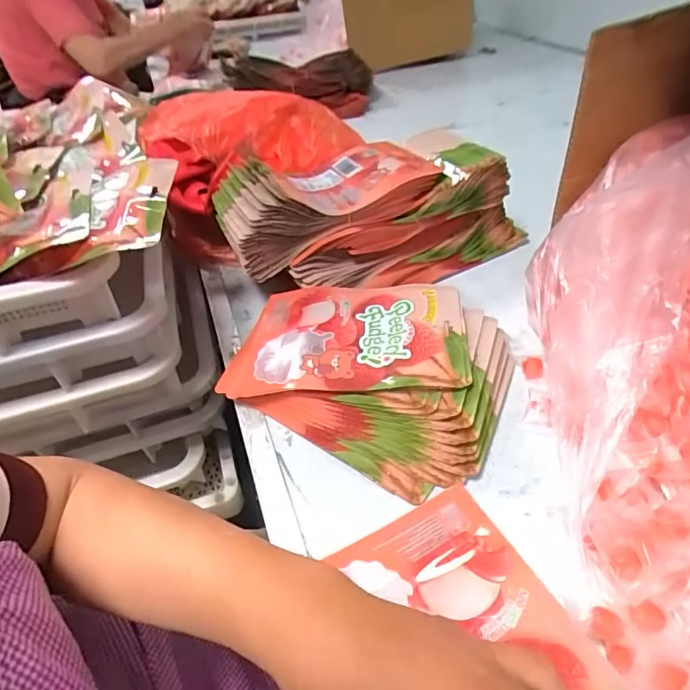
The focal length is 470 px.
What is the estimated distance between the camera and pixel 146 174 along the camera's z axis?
1.492ft

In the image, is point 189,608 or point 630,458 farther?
point 630,458

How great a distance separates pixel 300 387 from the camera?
0.44 meters

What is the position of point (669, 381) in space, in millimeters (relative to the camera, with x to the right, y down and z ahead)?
(251, 29, 367)

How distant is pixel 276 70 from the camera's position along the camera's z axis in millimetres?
1014

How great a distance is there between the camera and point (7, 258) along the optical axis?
1.320 ft

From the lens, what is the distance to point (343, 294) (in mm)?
540

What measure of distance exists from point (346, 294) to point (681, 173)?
12.66 inches

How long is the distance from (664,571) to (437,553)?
14.3cm

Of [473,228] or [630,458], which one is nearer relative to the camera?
[630,458]

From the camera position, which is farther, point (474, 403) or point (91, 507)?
point (474, 403)

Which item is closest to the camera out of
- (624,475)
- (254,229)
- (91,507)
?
(91,507)

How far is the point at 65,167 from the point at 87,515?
0.41 meters

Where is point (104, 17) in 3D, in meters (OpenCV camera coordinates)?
(-0.643, -0.877, 1.267)

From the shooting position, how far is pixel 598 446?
345 millimetres

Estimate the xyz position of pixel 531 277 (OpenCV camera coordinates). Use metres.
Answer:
(0.209, -0.075, 0.529)

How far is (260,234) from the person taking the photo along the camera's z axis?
52.2 cm

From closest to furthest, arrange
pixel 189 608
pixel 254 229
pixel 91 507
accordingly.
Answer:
pixel 189 608 → pixel 91 507 → pixel 254 229

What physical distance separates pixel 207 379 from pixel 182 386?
29 mm

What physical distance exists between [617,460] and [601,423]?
3.0 cm

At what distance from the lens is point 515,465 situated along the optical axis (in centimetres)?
41.2

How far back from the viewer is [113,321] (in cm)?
44.4

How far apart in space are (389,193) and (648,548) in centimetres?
42.4
